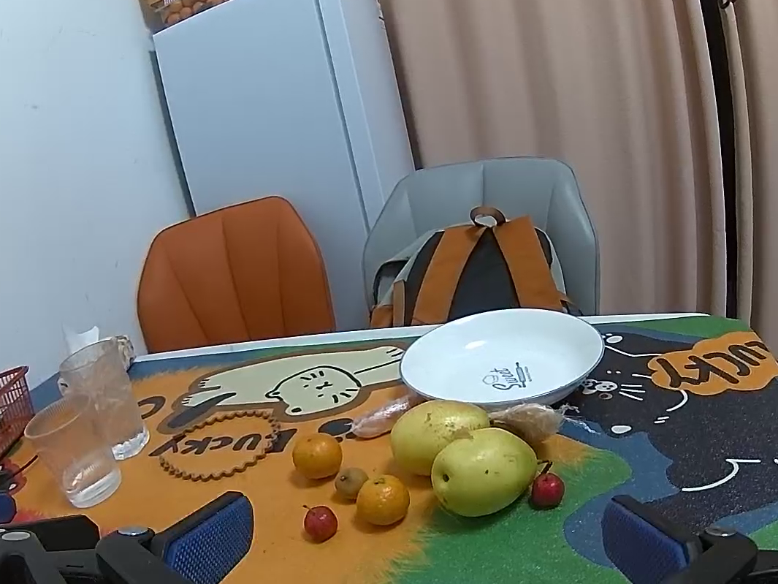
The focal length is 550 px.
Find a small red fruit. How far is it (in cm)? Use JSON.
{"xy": [318, 518], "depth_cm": 40.0}
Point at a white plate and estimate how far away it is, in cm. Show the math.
Location: (505, 357)
Endpoints: (401, 370), (603, 347)
Apparent span = √((603 - 401)² + (370 - 347)²) = 203 px
Physical span ≈ 20.3 cm
Depth = focal length · physical span / apparent span = 550 · 20.3 / 203 = 55.0 cm
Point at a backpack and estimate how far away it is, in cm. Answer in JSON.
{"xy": [460, 271], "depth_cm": 95.6}
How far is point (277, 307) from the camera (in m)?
1.291
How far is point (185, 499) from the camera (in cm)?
47.7
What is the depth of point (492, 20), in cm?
140.6
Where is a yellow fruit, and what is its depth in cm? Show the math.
Location: (383, 502)
Endpoints: (356, 499), (409, 499)
Apparent span = 409 - 356 = 53 px
Physical span ≈ 4.0 cm
Depth = focal length · physical span / apparent span = 550 · 4.0 / 53 = 41.5 cm
